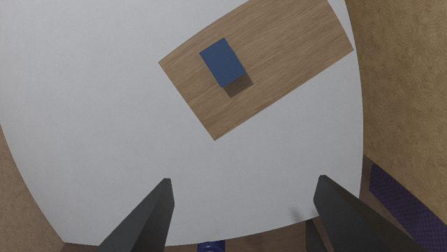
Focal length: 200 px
**How far off are the gripper fingertips from the block?
[a] 30.5 centimetres
[b] 15.2 centimetres**
a

